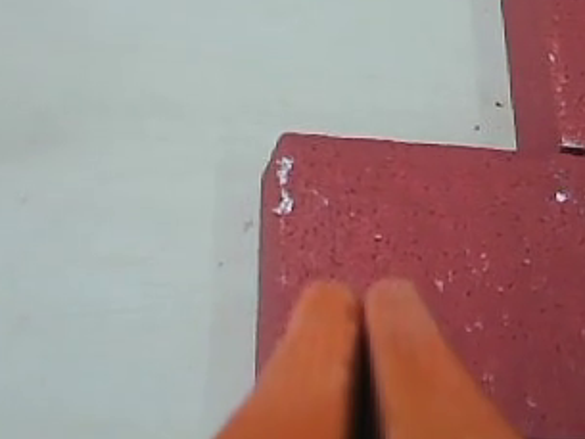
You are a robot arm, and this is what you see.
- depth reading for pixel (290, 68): 45.7 cm
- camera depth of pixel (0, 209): 40.5 cm
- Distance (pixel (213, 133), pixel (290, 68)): 5.3 cm
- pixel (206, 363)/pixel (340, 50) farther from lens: pixel (340, 50)
